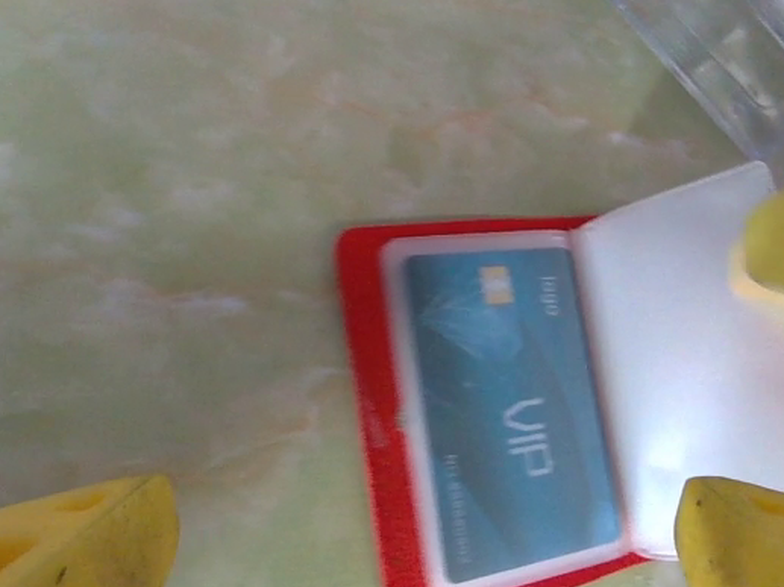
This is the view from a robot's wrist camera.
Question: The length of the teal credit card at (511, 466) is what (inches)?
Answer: ~3.7 inches.

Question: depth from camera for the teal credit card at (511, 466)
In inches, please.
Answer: ~6.4 inches.

